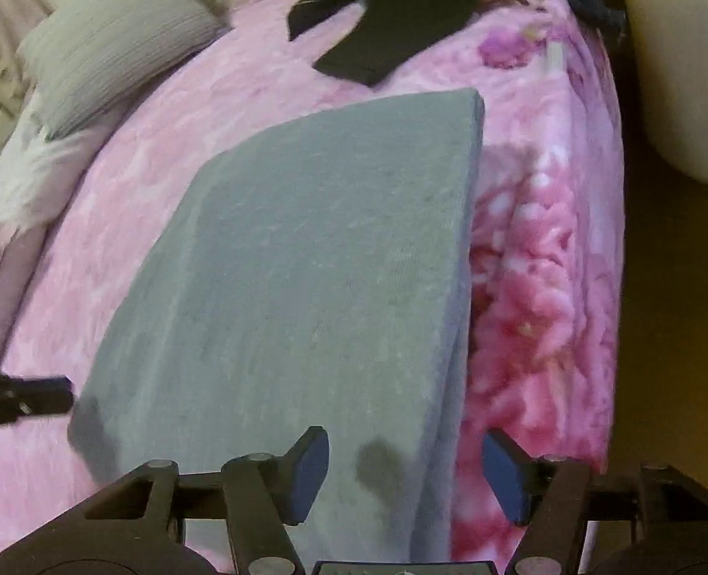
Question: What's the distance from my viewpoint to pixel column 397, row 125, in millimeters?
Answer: Pixel column 397, row 125 sits about 259 mm away.

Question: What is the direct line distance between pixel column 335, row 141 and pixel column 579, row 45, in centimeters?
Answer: Best guess: 29.9 cm.

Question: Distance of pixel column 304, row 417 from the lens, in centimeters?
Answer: The camera is 18.4 cm from pixel column 304, row 417.

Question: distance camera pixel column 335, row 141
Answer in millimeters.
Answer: 276 mm, roughly.

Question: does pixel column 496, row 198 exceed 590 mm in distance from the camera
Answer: no

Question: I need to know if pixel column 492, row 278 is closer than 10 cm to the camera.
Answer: no

